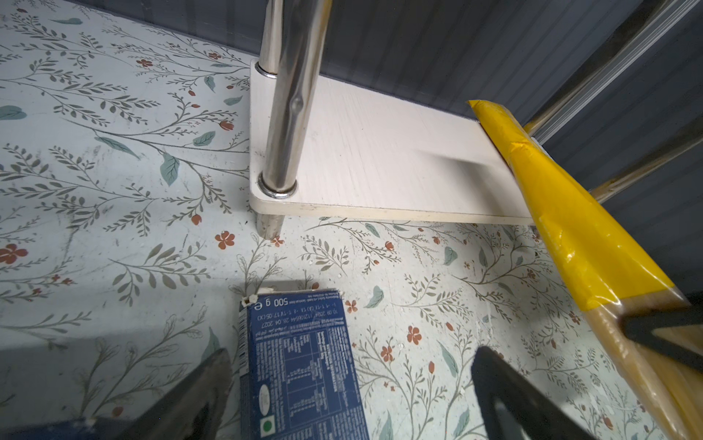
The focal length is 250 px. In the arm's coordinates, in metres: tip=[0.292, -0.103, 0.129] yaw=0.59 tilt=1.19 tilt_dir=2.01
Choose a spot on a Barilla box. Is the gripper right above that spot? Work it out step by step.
Barilla box: pixel (301, 396)
Going straight down, the gripper lands at: (304, 390)
Offset right in the image ~ -0.002 m
Offset up in the image ~ -0.002 m
Image right, in the arm's axes = (cos(yaw), sin(yaw)) = (cos(0.59), sin(0.59)) = (0.831, 0.556)
Image up, in the arm's axes = (-sin(yaw), cos(yaw)) = (-0.556, 0.831)
Move = offset right * image right + offset up * image up = -0.002 * (0.831, 0.556) + (-0.002) * (-0.556, 0.831) = (-0.001, -0.003) m
Target = tip + move = (0.292, -0.103) + (-0.001, -0.003) = (0.291, -0.106) m
Distance to move = sqrt((-0.001)**2 + (-0.003)**2) = 0.003 m
Lined up (within 0.02 m)? 0.003 < 0.02, so yes
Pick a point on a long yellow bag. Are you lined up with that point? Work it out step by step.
Long yellow bag: pixel (618, 285)
Going straight down, the gripper lands at: (304, 390)
Offset right in the image ~ 0.219 m
Offset up in the image ~ 0.063 m
Image right, in the arm's axes = (cos(yaw), sin(yaw)) = (cos(0.59), sin(0.59)) = (0.831, 0.556)
Image up, in the arm's axes = (-sin(yaw), cos(yaw)) = (-0.556, 0.831)
Move = offset right * image right + offset up * image up = 0.219 * (0.831, 0.556) + 0.063 * (-0.556, 0.831) = (0.147, 0.174) m
Target = tip + move = (0.292, -0.103) + (0.147, 0.174) = (0.439, 0.071) m
Distance to move = sqrt(0.147**2 + 0.174**2) = 0.228 m
Lined up (within 0.02 m)? 0.228 >= 0.02, so no
